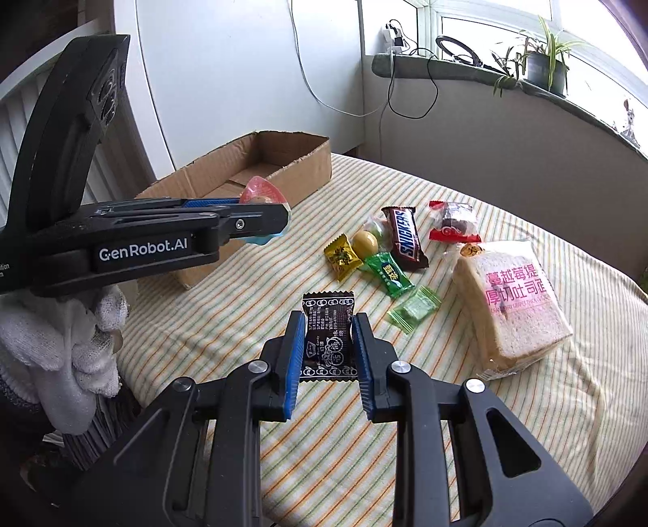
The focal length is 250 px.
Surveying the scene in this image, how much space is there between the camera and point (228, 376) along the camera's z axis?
70 millimetres

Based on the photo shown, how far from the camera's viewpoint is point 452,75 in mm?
462

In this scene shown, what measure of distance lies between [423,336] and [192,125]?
45.2 cm

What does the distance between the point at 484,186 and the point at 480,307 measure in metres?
0.59

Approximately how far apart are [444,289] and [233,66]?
1.601 ft

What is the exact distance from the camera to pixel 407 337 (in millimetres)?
175

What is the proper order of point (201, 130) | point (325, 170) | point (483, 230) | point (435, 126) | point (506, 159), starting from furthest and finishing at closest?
point (435, 126), point (506, 159), point (201, 130), point (325, 170), point (483, 230)

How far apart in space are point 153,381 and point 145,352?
0.03 meters

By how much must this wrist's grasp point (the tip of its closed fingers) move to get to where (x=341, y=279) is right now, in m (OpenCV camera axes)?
(0.013, -0.016, 0.089)

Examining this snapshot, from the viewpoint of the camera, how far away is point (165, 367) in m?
0.16

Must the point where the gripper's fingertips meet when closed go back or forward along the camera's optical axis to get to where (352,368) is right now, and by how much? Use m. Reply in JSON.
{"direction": "back", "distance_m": 0.022}

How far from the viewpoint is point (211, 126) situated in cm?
37.4

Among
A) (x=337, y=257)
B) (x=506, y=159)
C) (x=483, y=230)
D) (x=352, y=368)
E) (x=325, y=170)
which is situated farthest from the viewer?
(x=506, y=159)

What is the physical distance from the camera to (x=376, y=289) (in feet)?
0.70

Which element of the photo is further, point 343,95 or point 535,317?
point 343,95

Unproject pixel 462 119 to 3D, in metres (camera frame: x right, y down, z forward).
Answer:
(0.365, -0.363, 0.519)

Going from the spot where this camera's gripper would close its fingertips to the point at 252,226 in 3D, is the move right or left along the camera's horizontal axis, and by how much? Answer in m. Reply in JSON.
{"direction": "left", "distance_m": 0.038}

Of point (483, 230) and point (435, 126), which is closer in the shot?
point (483, 230)

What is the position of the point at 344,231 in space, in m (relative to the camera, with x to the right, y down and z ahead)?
(0.021, -0.027, 0.268)

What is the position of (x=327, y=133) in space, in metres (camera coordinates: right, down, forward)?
(0.004, -0.338, 0.632)

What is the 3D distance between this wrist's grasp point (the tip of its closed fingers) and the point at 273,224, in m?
0.06

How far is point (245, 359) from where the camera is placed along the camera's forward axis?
16.8 cm

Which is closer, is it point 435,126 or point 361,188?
point 361,188

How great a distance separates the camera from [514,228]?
25.2 cm

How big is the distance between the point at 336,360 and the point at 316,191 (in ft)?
0.86

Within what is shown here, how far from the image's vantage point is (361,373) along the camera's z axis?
8.2cm

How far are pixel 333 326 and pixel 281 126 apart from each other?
1.690 feet
